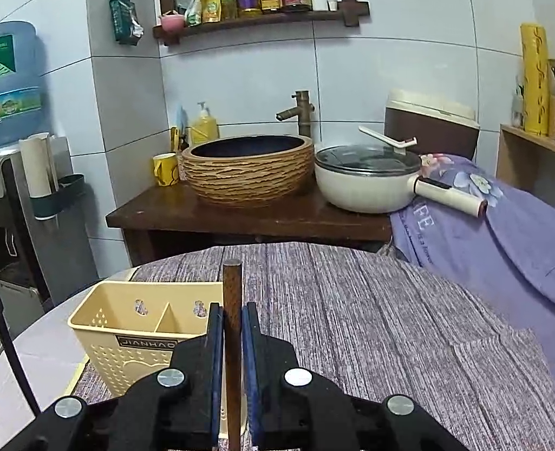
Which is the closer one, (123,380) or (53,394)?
(123,380)

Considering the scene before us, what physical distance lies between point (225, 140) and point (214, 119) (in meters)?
0.14

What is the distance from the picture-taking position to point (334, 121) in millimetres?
1116

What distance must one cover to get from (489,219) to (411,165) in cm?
23.1

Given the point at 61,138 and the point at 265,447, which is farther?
the point at 61,138

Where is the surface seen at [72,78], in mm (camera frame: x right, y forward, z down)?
(-603, 797, -454)

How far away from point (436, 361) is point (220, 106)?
1.09 metres

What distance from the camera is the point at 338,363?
382 millimetres

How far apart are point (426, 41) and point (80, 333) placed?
1216 mm

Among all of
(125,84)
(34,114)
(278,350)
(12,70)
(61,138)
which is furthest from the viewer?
(125,84)

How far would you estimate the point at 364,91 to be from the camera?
1.06 m

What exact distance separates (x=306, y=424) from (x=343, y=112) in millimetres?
1145

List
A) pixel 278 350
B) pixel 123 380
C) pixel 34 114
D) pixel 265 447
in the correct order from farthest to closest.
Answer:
1. pixel 34 114
2. pixel 123 380
3. pixel 278 350
4. pixel 265 447

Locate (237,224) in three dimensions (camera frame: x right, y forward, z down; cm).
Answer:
(-9.6, 81.2, -0.1)

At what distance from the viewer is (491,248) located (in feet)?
1.99

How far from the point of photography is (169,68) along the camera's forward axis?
3.718 ft

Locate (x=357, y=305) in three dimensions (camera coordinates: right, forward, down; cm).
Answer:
(12.3, 48.3, 11.9)

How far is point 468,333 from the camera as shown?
39.6cm

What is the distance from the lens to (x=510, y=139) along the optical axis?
970 millimetres

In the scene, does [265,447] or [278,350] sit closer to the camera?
[265,447]

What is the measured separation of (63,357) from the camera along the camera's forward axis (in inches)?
14.65

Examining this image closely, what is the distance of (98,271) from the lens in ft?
3.56

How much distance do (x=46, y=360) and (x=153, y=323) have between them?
0.763ft
